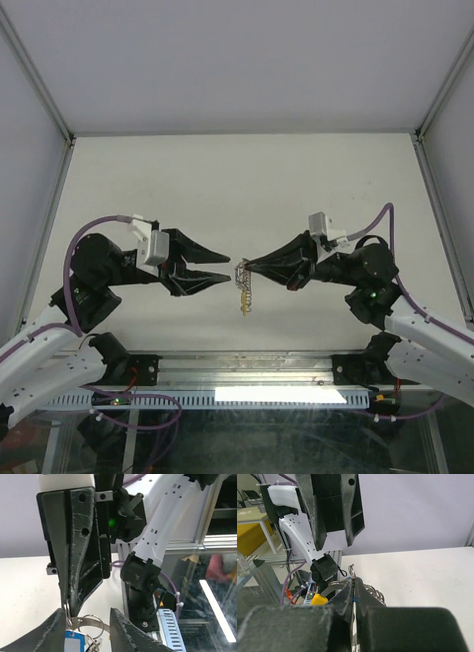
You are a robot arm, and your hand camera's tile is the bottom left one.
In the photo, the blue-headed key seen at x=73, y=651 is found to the left of the gripper.
